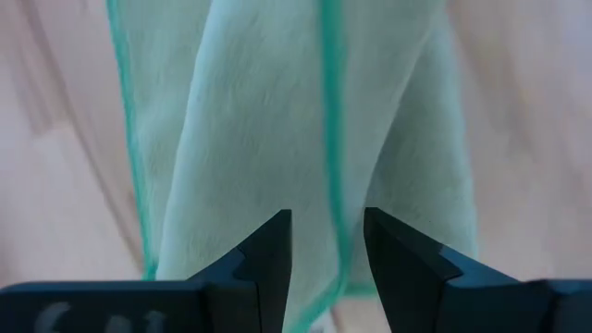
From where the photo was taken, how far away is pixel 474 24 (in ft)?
0.379

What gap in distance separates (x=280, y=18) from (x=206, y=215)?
0.089m

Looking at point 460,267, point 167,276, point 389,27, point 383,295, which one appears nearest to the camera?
point 460,267

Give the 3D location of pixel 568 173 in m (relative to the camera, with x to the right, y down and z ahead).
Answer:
(0.106, 0.002, 0.116)

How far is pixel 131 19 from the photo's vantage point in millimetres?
134

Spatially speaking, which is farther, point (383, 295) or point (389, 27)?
point (389, 27)

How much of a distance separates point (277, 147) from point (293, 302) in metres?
0.068

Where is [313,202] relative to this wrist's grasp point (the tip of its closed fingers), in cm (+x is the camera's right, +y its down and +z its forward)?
(-0.4, -0.5, 1.9)

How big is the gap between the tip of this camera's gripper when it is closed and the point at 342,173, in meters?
0.025

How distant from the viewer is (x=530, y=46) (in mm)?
114

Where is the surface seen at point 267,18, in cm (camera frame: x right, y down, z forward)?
(-1.3, -6.2, 12.3)

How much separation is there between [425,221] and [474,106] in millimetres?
50

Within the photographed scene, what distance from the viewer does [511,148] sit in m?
0.118

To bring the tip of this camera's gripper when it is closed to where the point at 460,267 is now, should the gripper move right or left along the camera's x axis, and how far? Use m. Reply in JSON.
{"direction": "right", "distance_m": 0.024}

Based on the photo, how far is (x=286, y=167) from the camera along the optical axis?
12.9cm

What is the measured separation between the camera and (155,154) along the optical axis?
138 millimetres

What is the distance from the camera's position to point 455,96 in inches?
4.65

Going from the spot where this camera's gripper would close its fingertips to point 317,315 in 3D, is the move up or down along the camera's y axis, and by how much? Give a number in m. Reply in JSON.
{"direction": "down", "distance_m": 0.046}

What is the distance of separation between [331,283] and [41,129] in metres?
0.157

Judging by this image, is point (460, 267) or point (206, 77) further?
point (206, 77)

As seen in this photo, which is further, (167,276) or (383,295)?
(167,276)

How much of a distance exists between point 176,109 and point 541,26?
15.2cm

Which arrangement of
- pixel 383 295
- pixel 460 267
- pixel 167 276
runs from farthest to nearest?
1. pixel 167 276
2. pixel 383 295
3. pixel 460 267

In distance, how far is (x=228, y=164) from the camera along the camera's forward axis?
0.131 m

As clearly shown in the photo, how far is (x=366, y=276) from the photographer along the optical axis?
12.9cm

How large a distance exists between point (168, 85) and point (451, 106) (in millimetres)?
121

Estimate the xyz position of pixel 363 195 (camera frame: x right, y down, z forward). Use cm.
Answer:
(2.7, 1.1, 12.6)
